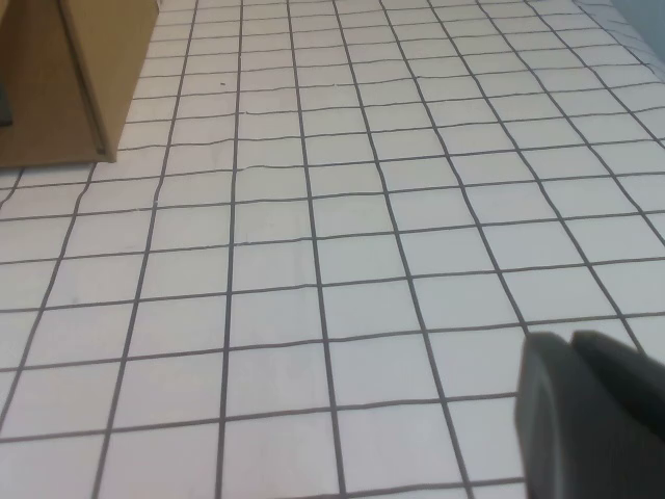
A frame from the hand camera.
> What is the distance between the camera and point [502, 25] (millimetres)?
600 mm
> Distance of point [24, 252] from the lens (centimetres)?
36.4 cm
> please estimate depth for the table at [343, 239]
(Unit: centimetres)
36.2 cm
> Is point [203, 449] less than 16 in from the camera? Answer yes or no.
Yes
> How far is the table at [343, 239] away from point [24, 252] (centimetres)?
18.4 cm
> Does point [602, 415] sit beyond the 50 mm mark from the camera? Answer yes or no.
Yes
